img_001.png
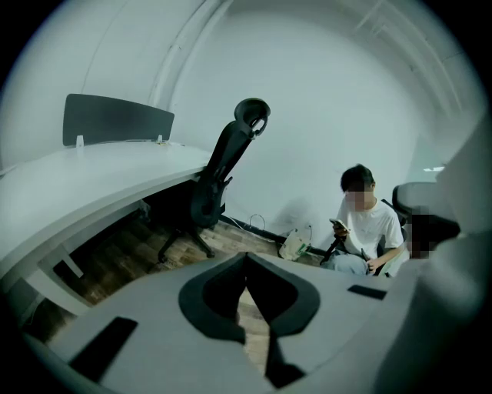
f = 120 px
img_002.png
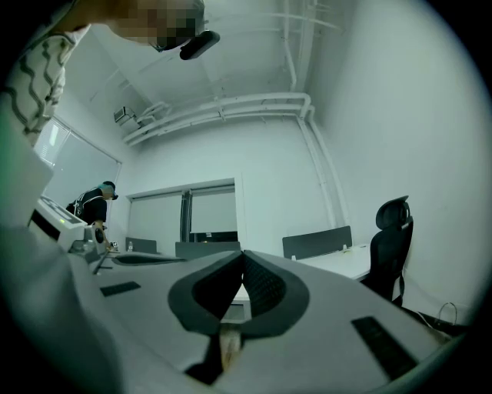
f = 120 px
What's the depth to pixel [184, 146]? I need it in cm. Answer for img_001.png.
88.8
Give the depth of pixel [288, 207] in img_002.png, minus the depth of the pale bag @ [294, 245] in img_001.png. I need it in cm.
21.4
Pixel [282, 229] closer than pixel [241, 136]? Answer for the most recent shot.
yes
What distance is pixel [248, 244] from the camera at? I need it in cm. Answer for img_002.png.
121.3
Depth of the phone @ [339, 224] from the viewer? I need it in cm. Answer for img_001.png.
51.9
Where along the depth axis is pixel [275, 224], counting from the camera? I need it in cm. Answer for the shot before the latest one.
132.9
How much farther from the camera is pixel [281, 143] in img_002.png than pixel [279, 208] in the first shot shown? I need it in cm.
31.6
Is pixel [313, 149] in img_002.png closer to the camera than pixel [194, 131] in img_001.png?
no
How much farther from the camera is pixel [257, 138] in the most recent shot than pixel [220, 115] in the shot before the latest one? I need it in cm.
69.6
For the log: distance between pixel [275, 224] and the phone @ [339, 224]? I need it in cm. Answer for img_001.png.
84.9
